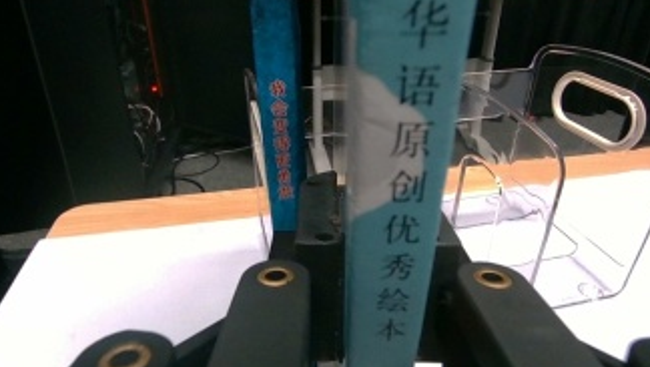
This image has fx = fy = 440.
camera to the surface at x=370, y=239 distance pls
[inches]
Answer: About 2.4 in
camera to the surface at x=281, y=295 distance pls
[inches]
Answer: About 2.7 in
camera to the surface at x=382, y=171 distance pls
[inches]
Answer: About 2.2 in
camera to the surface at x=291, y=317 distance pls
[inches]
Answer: About 2.5 in
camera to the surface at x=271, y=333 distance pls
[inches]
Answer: About 2.4 in
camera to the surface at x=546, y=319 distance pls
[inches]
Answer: About 2.6 in
